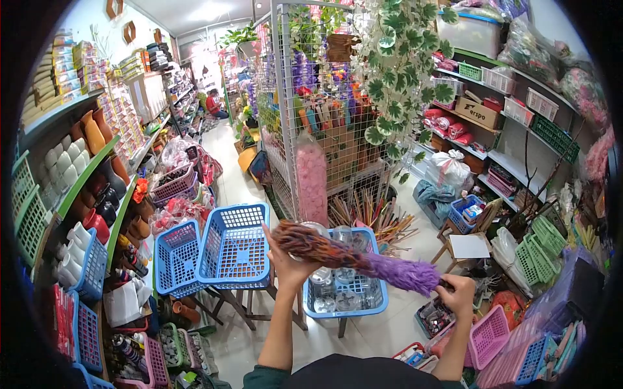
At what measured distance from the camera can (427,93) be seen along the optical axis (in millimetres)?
571

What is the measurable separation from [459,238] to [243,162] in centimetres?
246.0

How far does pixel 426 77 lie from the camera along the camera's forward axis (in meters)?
0.461

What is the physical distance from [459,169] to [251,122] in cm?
236.2

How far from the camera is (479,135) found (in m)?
1.687

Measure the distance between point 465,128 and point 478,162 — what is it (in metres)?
0.478

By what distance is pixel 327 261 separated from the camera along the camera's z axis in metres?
0.350

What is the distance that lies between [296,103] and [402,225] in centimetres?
91.2

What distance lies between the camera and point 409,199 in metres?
2.077

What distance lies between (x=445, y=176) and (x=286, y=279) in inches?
79.45

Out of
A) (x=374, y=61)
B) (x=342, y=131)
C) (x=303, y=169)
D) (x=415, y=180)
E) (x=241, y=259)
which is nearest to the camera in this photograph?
(x=374, y=61)

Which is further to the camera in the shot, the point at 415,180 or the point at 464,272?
the point at 415,180

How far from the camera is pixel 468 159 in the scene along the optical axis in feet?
5.539

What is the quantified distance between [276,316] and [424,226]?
1795 mm

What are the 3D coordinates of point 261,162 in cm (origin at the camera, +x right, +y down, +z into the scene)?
(-50.7, -27.7, 179.0)

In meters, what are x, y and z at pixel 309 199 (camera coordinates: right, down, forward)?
(-0.036, 0.033, 1.029)

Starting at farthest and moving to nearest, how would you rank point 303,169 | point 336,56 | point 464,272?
point 464,272
point 303,169
point 336,56

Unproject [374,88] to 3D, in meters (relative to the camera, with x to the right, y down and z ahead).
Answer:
(0.201, -0.361, 0.596)

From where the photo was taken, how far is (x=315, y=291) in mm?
748

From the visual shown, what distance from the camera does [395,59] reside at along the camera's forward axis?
1.829 feet

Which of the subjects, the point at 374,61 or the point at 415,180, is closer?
the point at 374,61

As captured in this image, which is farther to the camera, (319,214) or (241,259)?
(319,214)

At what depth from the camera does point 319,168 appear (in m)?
0.972
